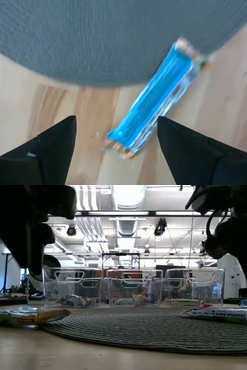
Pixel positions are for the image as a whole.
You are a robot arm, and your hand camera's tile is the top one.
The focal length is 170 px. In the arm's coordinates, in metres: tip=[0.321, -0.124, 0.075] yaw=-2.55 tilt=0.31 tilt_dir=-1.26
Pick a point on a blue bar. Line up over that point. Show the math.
Blue bar: at (154, 100)
Going straight down, the gripper lands at: (106, 108)
Gap right in the image ≈ 0.048 m
Gap up in the image ≈ 0.009 m
Image right, in the arm's axes = (cos(yaw), sin(yaw)) = (cos(-2.55), sin(-2.55)) = (-0.830, -0.558)
Image up, in the arm's axes = (-sin(yaw), cos(yaw)) = (0.558, -0.830)
Move = gap right × image right + gap up × image up = 0.048 × (-0.830, -0.558) + 0.009 × (0.558, -0.830) = (-0.035, -0.034) m
Target = tip + move = (0.321, -0.124) + (-0.035, -0.034) = (0.286, -0.158) m
Length of the move = √((-0.035)² + (-0.034)²) = 0.049 m
Lined up before the move (within 0.02 m)? 0.049 ≥ 0.02, so no
